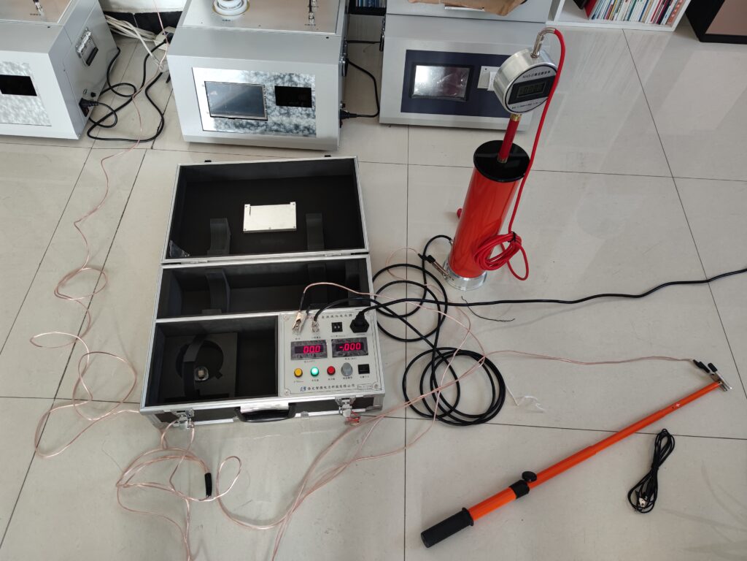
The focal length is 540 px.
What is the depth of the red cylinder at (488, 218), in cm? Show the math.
Endpoints: (502, 140), (457, 276)
True span ≈ 33.3 cm
Apparent span = √((502 − 457)² + (276 − 140)²) = 143 px
Depth = focal length × true span / apparent span = 540 × 33.3 / 143 = 125.7 cm
